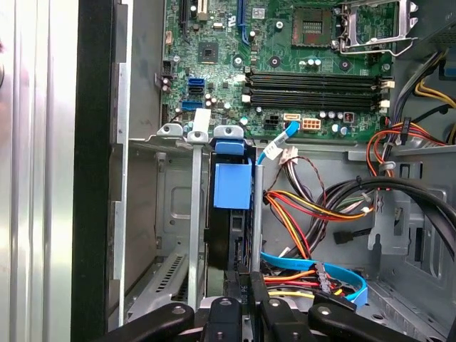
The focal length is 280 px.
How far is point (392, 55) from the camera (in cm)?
29.6
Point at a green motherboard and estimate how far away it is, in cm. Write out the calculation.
Position in the image: (283, 39)
Edge pixels: (163, 66), (390, 71)
Size in pixels = √((390 − 163)² + (71 − 66)²) = 227 px
Real size ≈ 24.1 cm
Distance from the camera = focal length × real size / size in pixels = 280 × 24.1 / 227 = 29.7 cm
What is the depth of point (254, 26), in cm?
30.0
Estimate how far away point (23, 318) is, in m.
0.333
